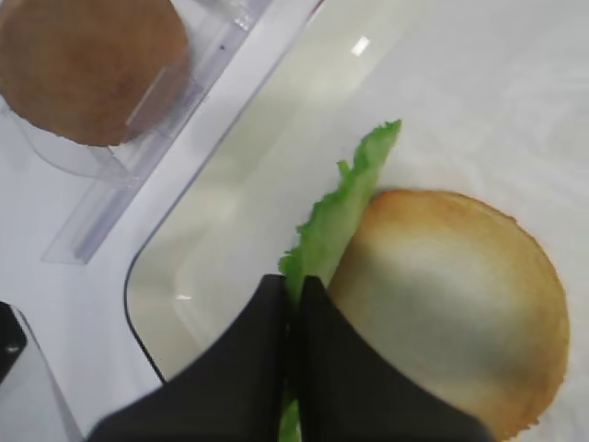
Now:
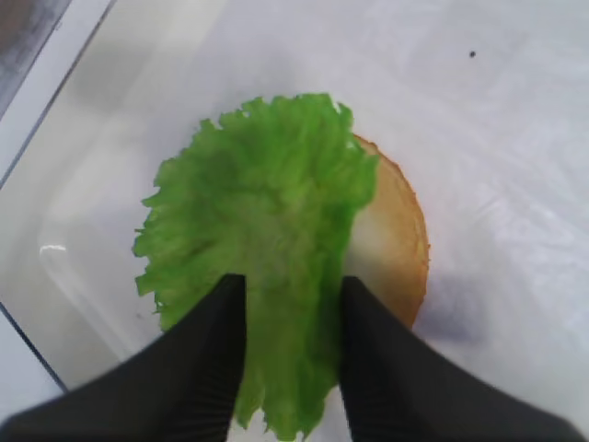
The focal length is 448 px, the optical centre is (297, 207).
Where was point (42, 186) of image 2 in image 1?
[184, 239]
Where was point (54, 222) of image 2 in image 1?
[190, 271]
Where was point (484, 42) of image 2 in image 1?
out of view
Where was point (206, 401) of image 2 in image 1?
on the gripper
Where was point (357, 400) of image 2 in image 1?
on the gripper
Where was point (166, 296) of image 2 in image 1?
hidden
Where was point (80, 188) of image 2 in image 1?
[215, 242]
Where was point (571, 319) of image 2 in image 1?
out of view
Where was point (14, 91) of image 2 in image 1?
[163, 153]
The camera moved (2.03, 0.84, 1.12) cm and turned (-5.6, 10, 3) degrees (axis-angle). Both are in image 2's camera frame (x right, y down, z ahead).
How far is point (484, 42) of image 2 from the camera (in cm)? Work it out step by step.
In image 1: out of view, so can't triangulate
Estimated depth ≈ 15.8 cm
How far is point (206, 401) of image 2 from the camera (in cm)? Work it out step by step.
In image 1: it moves with the camera, so can't triangulate
Estimated depth ≈ 7.5 cm
